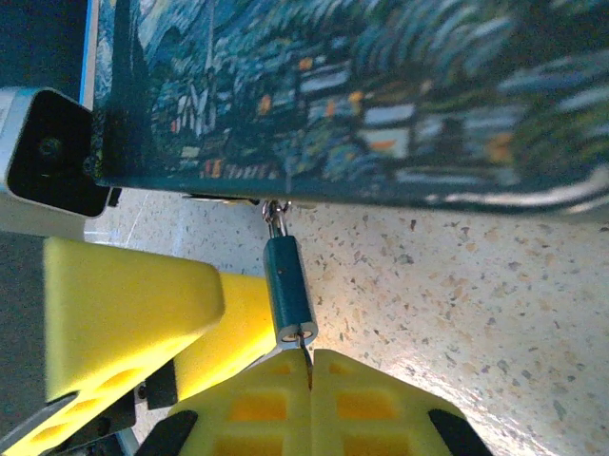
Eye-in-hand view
The estimated depth of the spot at pixel (1, 289) from the camera is 79 mm.
The direct distance between the spot at pixel (254, 214) and the spot at pixel (1, 289) works out to 121 mm.
The padlock located at (290, 294) lies at roughly 94 mm from the camera.
The key located at (305, 352) and the spot at pixel (441, 321) sit about 50 mm from each other.
The distance from the camera to the spot at pixel (469, 415) is 107 mm.
